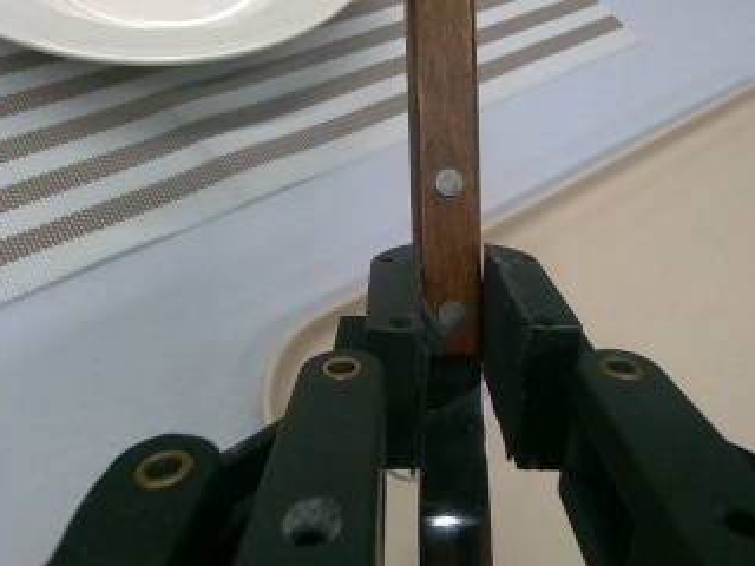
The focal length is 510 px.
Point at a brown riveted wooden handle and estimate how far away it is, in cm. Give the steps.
Location: (435, 135)
Edge pixels: (412, 178), (478, 176)
Size in pixels = sqrt((478 - 412)^2 + (178 - 176)^2) = 66 px
Actual size ≈ 1.4 cm
Distance = focal length * actual size / size in pixels = 510 * 1.4 / 66 = 10.8 cm
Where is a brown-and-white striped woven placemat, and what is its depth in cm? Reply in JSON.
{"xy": [69, 159], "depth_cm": 20.6}
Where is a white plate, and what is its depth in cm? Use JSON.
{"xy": [128, 31], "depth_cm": 20.9}
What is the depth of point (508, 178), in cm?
24.6
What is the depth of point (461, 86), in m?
0.103
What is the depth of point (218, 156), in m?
0.219
